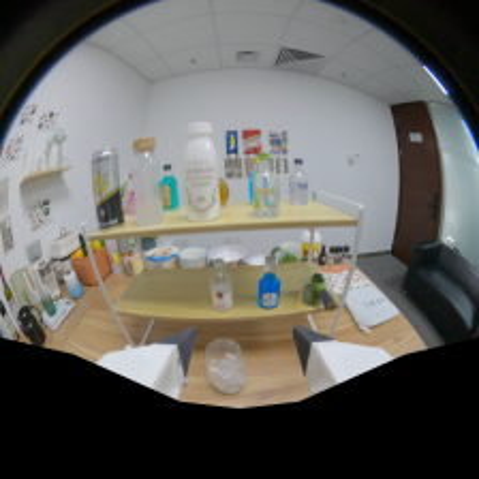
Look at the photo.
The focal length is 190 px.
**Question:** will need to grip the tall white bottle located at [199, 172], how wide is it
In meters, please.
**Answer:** 0.05 m.

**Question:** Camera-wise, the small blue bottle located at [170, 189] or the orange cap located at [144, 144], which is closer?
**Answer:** The orange cap.

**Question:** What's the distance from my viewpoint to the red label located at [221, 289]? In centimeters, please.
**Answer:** 31 cm.

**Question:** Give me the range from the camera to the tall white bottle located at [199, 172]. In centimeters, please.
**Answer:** 24 cm.

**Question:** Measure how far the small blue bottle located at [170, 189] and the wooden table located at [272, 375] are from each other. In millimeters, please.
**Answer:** 458 mm.

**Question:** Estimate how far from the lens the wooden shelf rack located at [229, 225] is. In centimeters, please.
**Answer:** 25 cm.

